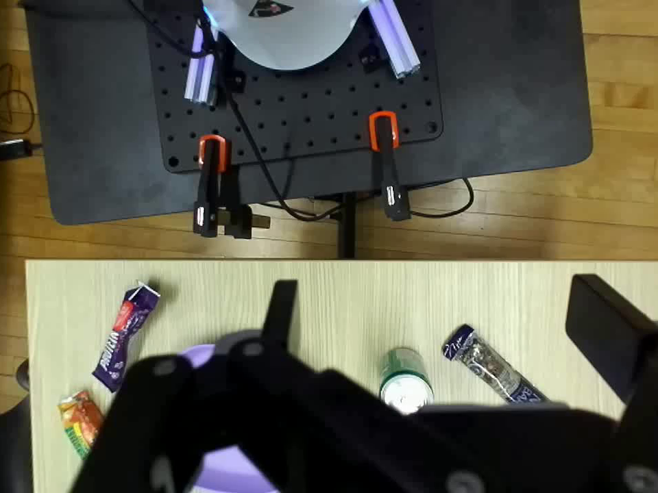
Prompt: Give me the range from the camera to the spot at pixel x=7, y=100. Roughly is fine.
Response: 1.45 m

Prompt: Give me the range from the camera to the spot at pixel x=314, y=381. Roughly is fine.
Response: 0.10 m

Prompt: Give me the range from the camera to the spot at pixel x=450, y=187. Roughly is fine.
Response: 1.28 m

Prompt: Give me the range from the camera to the spot at pixel x=390, y=450. Roughly is fine.
Response: 0.08 m

Prompt: Give me the range from the camera to the spot at pixel x=399, y=337. Roughly is fine.
Response: 0.61 m

Prompt: Give me the range from the camera to the spot at pixel x=95, y=282. Roughly is fine.
Response: 0.65 m

